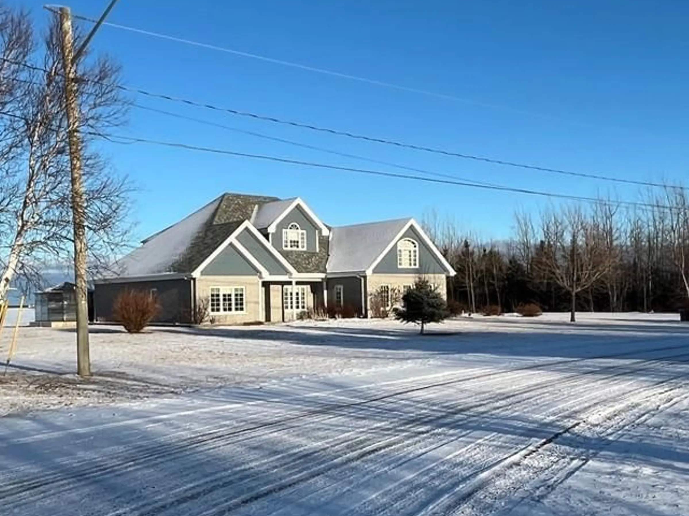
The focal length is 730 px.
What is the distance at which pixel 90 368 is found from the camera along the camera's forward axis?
16917 mm

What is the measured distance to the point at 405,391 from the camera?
1269 cm

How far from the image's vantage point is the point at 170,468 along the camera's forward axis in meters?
7.24

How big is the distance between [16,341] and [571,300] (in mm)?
33498

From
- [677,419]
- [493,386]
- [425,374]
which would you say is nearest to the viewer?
[677,419]

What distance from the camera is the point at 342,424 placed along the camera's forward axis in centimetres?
959

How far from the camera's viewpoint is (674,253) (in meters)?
60.6

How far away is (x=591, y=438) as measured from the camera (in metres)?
8.39

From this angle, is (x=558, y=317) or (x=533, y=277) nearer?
(x=558, y=317)

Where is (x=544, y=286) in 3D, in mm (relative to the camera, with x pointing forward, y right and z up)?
(58790, 16007, -2376)

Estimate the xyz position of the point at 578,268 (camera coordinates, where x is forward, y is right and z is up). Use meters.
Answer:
(46.76, 14.84, -0.70)

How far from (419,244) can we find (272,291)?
10678 millimetres

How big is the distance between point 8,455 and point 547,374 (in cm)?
1041

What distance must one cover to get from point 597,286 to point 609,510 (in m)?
56.4

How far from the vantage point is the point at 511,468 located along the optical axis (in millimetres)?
6983

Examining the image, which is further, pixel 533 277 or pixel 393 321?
pixel 533 277

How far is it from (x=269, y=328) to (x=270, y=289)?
7.93 m

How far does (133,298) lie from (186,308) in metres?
5.38

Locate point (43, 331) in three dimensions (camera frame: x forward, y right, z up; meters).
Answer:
(39.82, -16.51, -4.07)

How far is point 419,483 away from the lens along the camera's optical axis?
6.47 m

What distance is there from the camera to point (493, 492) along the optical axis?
20.2 ft

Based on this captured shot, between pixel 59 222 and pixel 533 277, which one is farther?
pixel 533 277

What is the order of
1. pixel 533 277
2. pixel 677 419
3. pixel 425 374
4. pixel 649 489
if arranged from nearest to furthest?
pixel 649 489
pixel 677 419
pixel 425 374
pixel 533 277
